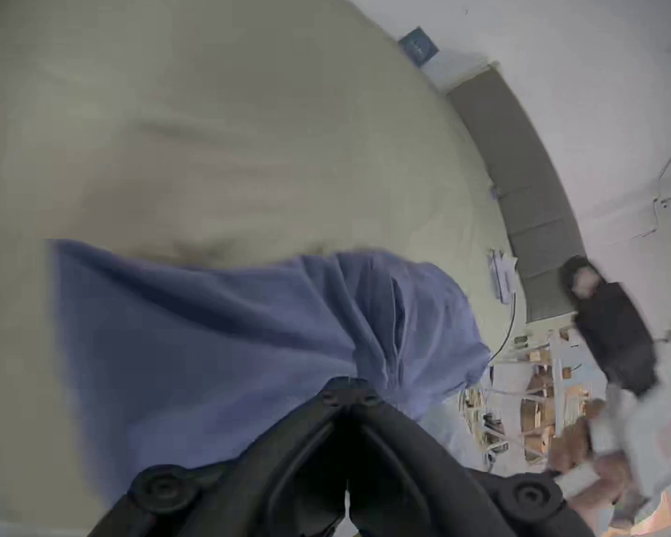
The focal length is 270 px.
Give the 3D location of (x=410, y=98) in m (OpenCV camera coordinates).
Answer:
(0.177, -0.416, 0.549)

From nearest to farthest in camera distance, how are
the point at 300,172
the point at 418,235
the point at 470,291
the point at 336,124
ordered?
the point at 300,172 → the point at 336,124 → the point at 418,235 → the point at 470,291

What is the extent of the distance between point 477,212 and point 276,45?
623 mm

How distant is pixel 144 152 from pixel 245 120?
0.091 meters

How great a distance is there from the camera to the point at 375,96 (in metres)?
0.397

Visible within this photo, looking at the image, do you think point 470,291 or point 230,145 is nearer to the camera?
point 230,145

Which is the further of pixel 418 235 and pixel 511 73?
pixel 511 73

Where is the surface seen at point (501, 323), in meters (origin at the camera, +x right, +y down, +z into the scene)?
(0.431, 0.145, 0.599)

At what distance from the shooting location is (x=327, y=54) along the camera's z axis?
1.067 feet

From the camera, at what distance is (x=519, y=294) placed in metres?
0.749

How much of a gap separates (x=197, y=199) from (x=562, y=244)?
3.370ft

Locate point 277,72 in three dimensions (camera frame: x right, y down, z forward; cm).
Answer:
(-6.5, -20.9, 23.2)

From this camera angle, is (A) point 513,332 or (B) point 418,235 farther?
(A) point 513,332

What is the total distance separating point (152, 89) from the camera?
0.133 meters

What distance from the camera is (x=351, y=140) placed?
0.968 ft

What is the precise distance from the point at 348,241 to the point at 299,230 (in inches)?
2.22

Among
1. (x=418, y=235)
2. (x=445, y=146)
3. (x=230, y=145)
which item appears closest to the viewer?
(x=230, y=145)

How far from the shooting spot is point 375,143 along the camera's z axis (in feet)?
1.109

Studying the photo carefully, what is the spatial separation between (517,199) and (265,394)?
1.019 metres

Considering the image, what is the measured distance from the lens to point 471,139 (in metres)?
0.914

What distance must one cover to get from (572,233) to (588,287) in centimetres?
82.5

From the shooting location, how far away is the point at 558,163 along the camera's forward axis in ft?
4.151

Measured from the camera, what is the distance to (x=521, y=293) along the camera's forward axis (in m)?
0.761
